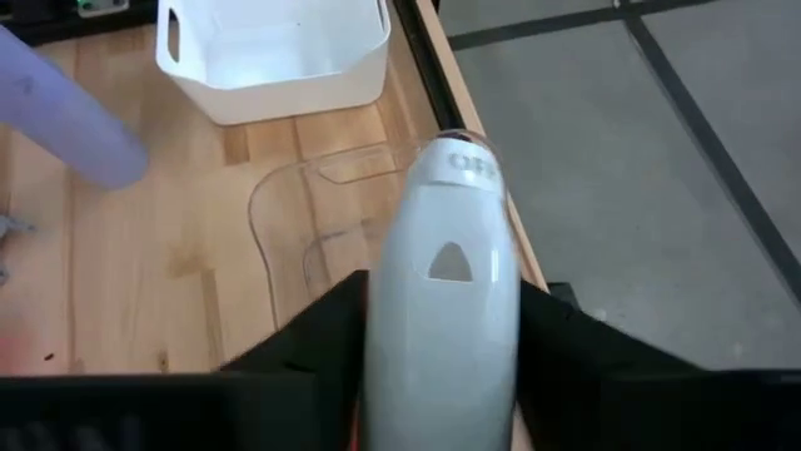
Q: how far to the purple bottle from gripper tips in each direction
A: 0.264 m left / 0.030 m up / 0.204 m forward
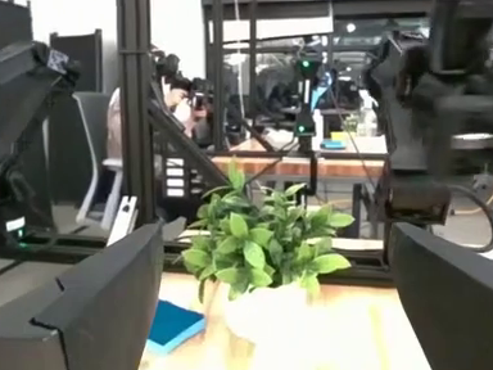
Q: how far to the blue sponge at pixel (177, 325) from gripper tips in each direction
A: 0.080 m left / 0.238 m down / 0.247 m forward
